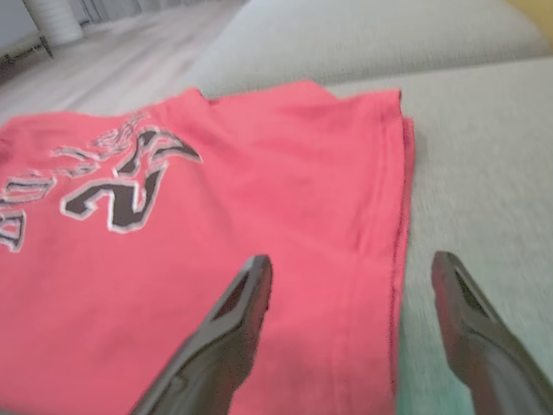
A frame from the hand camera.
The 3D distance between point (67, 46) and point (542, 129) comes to 135.3 in.
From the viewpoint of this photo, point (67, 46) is 121.3 in away.
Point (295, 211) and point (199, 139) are 4.8 in apart.
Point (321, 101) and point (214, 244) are 5.7 in apart.
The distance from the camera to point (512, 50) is 19.4 in.
